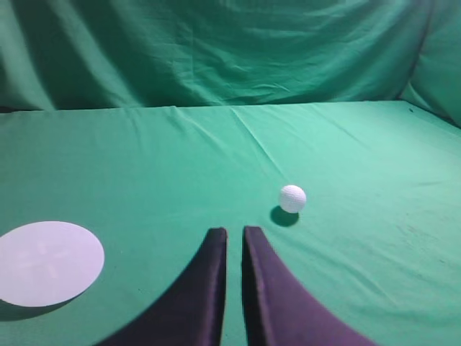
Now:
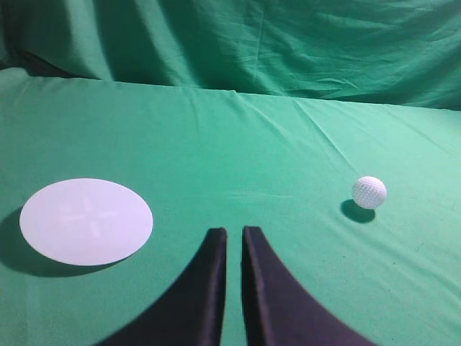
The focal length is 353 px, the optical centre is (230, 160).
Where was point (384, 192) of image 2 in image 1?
[303, 198]
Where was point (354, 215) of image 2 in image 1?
[281, 220]
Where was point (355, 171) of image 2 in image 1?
[284, 176]
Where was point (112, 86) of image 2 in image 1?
[54, 116]
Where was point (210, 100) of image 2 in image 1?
[152, 119]
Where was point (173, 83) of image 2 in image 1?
[116, 105]
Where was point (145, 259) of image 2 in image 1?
[98, 291]
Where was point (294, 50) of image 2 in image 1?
[226, 63]
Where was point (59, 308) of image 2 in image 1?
out of view
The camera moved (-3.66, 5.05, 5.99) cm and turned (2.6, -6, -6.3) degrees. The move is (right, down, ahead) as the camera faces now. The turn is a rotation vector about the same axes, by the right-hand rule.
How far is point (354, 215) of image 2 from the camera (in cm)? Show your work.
Same point in image 1: (281, 220)
Lens distortion: small
With the camera's turn undone = (281, 220) rotated by (-2.6, 6, 6.3) degrees = (312, 245)
Shift in x = 312 - 354 = -42 px
Pixels from centre = 312 - 230 = 82 px
Depth = (focal length × move right - pixels from centre × move ahead) / shift = (353 × (-3.66) - 82 × 5.99) / (-42) = (-1291.98 - 491.18) / (-42) = -1783.16 / (-42) = 42.5 cm
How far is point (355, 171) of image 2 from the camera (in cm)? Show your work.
Same point in image 1: (284, 176)
Lens distortion: small
With the camera's turn undone = (284, 176) rotated by (-2.6, 6, 6.3) degrees = (320, 201)
Shift in x = 320 - 355 = -35 px
Pixels from centre = 320 - 230 = 90 px
Depth = (focal length × move right - pixels from centre × move ahead) / shift = (353 × (-3.66) - 90 × 5.99) / (-35) = (-1291.98 - 539.1) / (-35) = -1831.08 / (-35) = 52.3 cm
